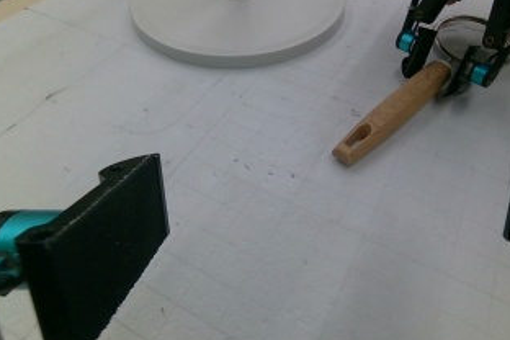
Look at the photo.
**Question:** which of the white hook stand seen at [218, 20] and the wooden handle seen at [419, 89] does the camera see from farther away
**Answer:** Probably the white hook stand.

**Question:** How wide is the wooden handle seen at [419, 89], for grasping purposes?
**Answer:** About 0.021 m, judging by the image.

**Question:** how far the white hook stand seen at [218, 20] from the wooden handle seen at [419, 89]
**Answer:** It's about 0.190 m.

